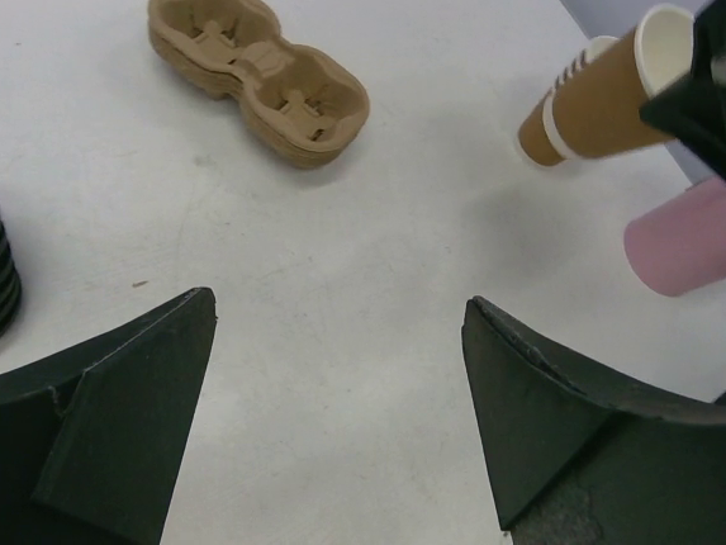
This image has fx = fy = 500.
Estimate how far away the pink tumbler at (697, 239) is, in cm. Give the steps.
True size: about 10.2 cm
Endpoints: (681, 194), (713, 282)
Apparent size = sqrt((713 - 681)^2 + (282 - 194)^2) = 94 px
Depth = focal length * true size / apparent size = 500 * 10.2 / 94 = 54.3 cm
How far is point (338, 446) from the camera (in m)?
0.40
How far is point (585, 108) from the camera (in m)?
0.36
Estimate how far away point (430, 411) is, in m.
0.44
